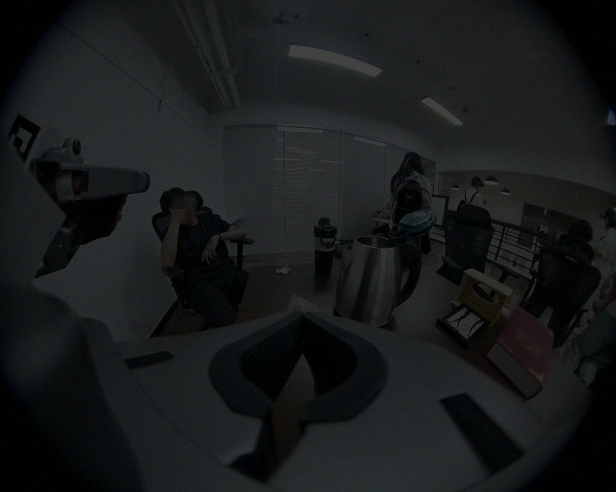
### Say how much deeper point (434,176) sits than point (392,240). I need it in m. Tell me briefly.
Approximately 2.85 metres.

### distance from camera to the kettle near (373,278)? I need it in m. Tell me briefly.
Depth: 0.28 metres.

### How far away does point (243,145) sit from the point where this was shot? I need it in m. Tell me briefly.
Close to 2.13 metres.

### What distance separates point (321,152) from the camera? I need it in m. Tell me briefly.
Close to 2.44 metres.

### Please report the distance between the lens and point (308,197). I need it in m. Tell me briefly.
2.67 metres or so.

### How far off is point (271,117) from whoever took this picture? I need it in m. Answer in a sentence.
It's roughly 2.06 metres from the lens.

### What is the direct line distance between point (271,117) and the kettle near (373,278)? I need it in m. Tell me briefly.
About 3.03 metres, straight-line.

